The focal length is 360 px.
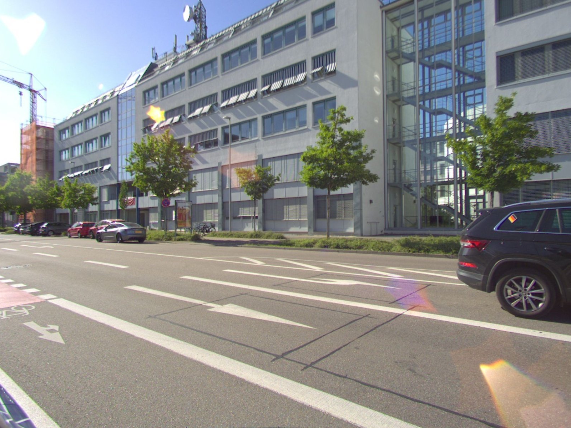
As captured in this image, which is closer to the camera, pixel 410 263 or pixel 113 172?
pixel 410 263

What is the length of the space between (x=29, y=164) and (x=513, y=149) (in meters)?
80.4

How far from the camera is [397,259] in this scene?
13765 mm

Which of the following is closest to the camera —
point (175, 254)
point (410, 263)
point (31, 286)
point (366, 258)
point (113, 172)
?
point (31, 286)

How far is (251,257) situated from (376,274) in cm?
621

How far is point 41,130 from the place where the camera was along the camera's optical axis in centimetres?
6682

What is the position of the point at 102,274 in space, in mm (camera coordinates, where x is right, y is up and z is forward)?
(-5140, -1645, 9862)

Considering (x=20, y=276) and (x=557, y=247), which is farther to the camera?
(x=20, y=276)

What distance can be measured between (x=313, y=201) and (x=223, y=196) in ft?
34.9

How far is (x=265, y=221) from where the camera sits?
3140 centimetres

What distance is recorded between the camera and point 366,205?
2626cm

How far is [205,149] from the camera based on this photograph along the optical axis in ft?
120

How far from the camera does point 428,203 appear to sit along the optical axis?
2704 centimetres

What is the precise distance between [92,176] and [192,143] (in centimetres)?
2425

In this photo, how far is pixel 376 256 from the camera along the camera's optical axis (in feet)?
49.4

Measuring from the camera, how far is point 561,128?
20817mm

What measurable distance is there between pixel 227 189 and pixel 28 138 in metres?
57.9

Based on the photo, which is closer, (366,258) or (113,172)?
(366,258)

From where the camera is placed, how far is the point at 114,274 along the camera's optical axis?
9.91 m

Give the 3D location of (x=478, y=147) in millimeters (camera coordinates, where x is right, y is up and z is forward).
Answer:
(9398, 3138, 17656)

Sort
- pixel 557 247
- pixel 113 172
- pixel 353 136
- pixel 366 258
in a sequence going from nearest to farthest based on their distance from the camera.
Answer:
pixel 557 247
pixel 366 258
pixel 353 136
pixel 113 172

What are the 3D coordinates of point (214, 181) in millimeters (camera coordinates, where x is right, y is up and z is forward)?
(-7118, 3183, 35498)

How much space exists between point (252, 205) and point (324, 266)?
72.5ft
